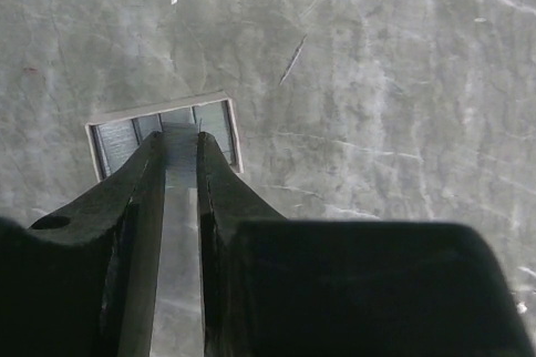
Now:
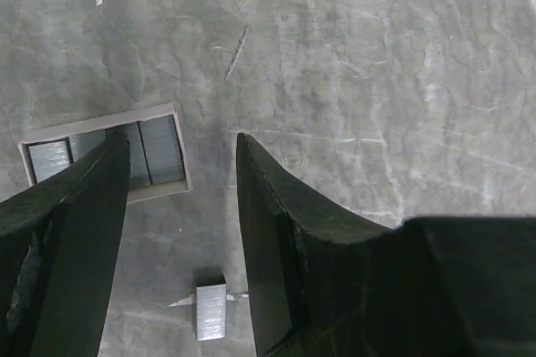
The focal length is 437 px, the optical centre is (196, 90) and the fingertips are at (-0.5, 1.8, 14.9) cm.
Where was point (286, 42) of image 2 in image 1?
[338, 55]
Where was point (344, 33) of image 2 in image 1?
[393, 52]
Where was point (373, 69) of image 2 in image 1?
[417, 88]
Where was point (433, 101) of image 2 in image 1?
[470, 124]
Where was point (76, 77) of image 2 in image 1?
[145, 67]
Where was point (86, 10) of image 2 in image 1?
[162, 7]
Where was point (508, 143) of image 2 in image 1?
out of view
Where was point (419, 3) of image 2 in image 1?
[464, 31]
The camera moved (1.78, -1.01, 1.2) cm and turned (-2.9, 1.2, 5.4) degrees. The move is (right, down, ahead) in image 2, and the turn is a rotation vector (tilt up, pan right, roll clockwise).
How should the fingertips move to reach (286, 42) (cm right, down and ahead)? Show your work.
Same point in image 1: (338, 55)
Lens distortion: small
Corrected for the turn = (338, 55) rotated by (2.9, -1.2, -5.4) degrees = (324, 20)
Disparity in x = 324 − 286 = 38 px
Pixels from centre = 324 − 196 = 128 px
Depth = (focal length × move right − pixels from centre × move ahead) ÷ disparity = (437 × 1.78 − 128 × 1.2) ÷ 38 = (777.86 − 153.6) ÷ 38 = 624.26 ÷ 38 = 16.4 cm
Right of the camera = (x − centre x) × depth ÷ focal length = (286 − 196) × 16.4 ÷ 437 = 3.4 cm
Down from the camera = (y − centre y) × depth ÷ focal length = (42 − 90) × 16.4 ÷ 437 = -1.8 cm
Offset = (right, down, depth) − fingertips = (3.4, -1.8, 16.4) − (-0.5, 1.8, 14.9) = (3.9, -3.6, 1.5) cm
Between the fingers? no
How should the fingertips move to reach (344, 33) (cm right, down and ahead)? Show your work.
Same point in image 1: (393, 52)
Lens distortion: small
Corrected for the turn = (393, 52) rotated by (2.9, -1.2, -5.4) degrees = (378, 12)
Disparity in x = 378 − 344 = 34 px
Pixels from centre = 378 − 196 = 182 px
Depth = (focal length × move right − pixels from centre × move ahead) ÷ disparity = (437 × 1.78 − 182 × 1.2) ÷ 34 = (777.86 − 218.4) ÷ 34 = 559.46 ÷ 34 = 16.5 cm
Right of the camera = (x − centre x) × depth ÷ focal length = (344 − 196) × 16.5 ÷ 437 = 5.6 cm
Down from the camera = (y − centre y) × depth ÷ focal length = (33 − 90) × 16.5 ÷ 437 = -2.2 cm
Offset = (right, down, depth) − fingertips = (5.6, -2.2, 16.5) − (-0.5, 1.8, 14.9) = (6.1, -4.0, 1.6) cm
Between the fingers? no
